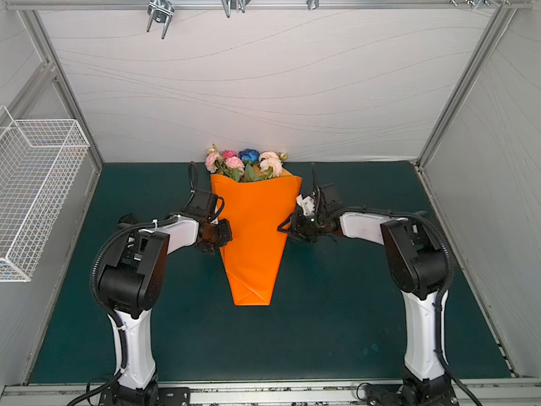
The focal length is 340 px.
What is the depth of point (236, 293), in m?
0.922
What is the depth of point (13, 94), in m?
0.826
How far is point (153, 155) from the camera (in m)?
1.232
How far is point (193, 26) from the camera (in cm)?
89.0
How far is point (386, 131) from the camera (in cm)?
118.9
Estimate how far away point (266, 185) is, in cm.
113.1
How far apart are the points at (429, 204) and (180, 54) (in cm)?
92.2
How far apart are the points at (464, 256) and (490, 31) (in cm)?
64.3
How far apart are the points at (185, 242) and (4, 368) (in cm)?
52.2
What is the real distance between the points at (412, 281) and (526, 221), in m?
0.469
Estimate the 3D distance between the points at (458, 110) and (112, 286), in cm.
111.1
